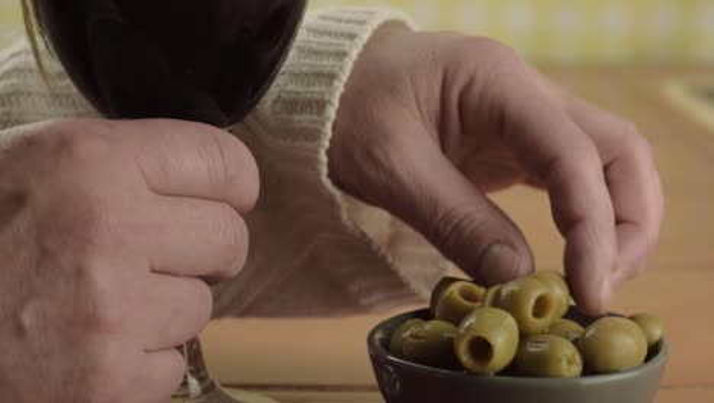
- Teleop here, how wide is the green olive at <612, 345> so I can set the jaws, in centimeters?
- 1.9 cm
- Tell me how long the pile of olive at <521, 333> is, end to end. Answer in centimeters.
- 9.2 cm
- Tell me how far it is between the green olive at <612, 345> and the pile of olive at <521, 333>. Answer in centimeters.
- 3.5 cm
